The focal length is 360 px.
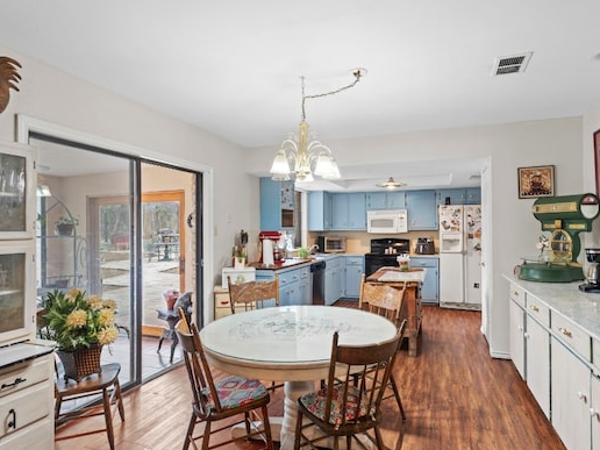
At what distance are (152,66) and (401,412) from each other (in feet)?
9.39

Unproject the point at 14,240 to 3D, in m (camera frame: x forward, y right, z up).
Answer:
(1.97, -1.48, -0.08)

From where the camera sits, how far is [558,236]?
299 centimetres

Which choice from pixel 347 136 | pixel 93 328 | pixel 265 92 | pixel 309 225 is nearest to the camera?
pixel 93 328

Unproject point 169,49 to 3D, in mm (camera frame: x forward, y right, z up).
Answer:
(2202, -768, 1038)

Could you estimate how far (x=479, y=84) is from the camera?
8.60 ft

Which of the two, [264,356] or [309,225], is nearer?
[264,356]

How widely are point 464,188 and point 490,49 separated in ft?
14.9

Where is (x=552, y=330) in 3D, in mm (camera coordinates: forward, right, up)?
(2125, 1555, -650)

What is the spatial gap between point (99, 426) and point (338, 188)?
17.0ft

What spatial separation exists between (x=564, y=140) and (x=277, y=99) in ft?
9.10

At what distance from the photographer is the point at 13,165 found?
78.7 inches

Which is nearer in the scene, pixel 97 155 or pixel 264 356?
pixel 264 356

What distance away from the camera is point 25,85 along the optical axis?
2.30m

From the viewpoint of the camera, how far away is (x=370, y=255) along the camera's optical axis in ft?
21.4

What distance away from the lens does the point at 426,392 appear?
2.86 metres

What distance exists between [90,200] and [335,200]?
16.1 feet

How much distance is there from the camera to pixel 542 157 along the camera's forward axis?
11.3 feet

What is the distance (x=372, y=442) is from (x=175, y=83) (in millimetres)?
2762

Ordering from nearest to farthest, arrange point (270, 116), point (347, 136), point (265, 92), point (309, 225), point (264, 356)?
point (264, 356) → point (265, 92) → point (270, 116) → point (347, 136) → point (309, 225)

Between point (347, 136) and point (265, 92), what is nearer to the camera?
point (265, 92)

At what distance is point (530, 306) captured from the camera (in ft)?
8.46

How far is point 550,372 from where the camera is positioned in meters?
2.17
